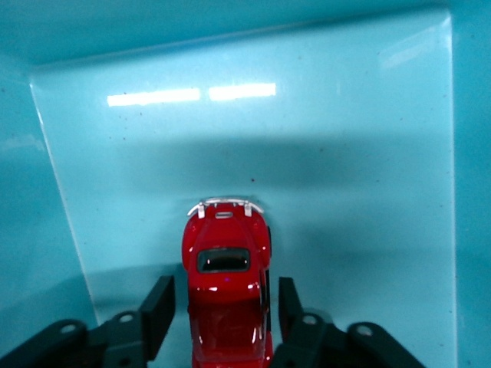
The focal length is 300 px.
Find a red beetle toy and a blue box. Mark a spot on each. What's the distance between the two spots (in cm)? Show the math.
Red beetle toy: at (225, 250), depth ≈ 13.8 cm
Blue box: at (229, 129), depth ≈ 15.8 cm
Offset in the image plane ≈ 6.0 cm
Depth offset = 15.8 − 13.8 = 2.0 cm
Distance = √(offset in the image plane² + depth offset²) = √(6.0² + 2.0²) = 6.3 cm
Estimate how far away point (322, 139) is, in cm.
16.0
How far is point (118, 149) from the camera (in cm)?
15.9
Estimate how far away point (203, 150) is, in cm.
16.0
